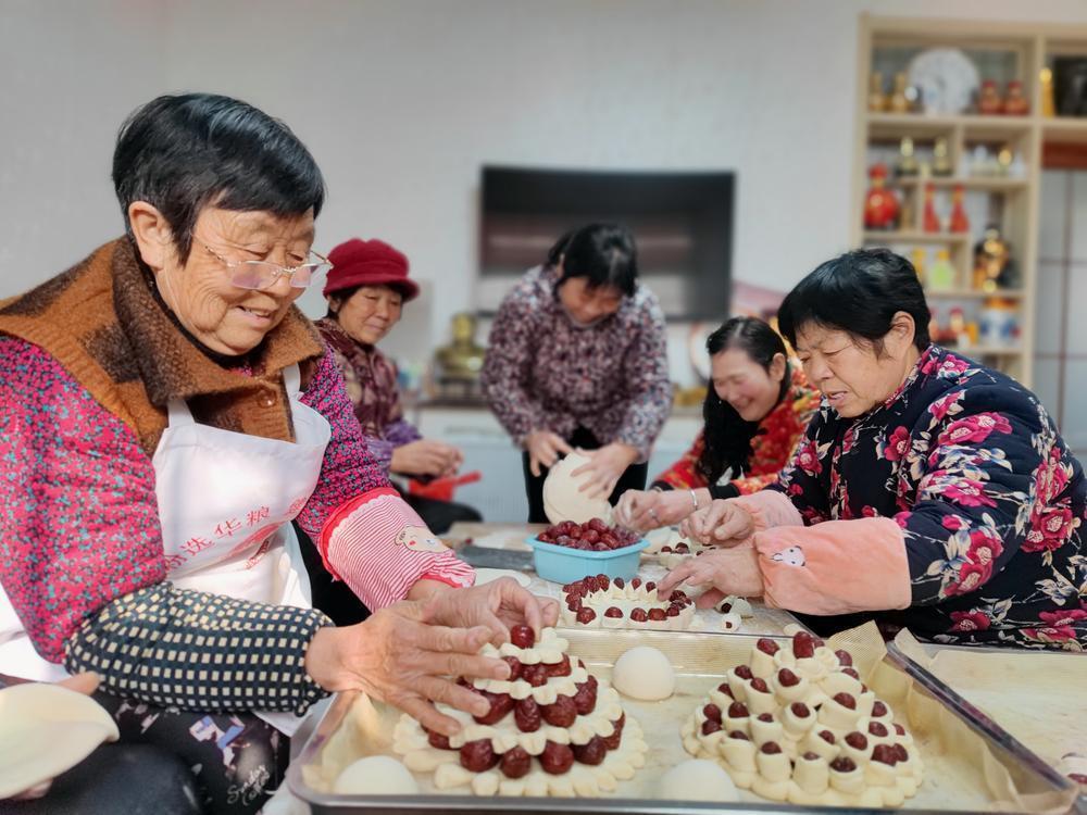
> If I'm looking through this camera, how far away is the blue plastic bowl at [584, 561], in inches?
71 in
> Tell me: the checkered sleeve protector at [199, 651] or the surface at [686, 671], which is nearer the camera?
the checkered sleeve protector at [199, 651]
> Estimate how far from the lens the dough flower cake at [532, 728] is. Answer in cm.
118 cm
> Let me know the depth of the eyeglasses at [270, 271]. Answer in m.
1.31 m
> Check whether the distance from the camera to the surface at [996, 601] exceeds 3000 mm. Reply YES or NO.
NO
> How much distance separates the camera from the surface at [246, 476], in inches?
53 in
